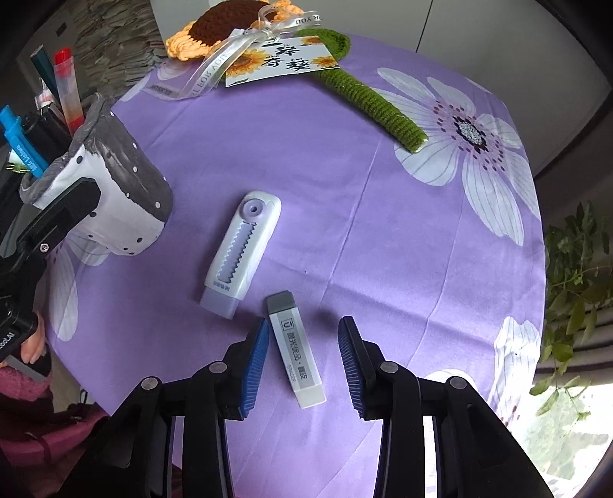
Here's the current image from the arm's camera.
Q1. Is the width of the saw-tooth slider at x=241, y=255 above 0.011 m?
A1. Yes

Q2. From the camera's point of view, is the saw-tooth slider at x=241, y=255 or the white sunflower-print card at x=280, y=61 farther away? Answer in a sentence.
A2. The white sunflower-print card sits farther back.

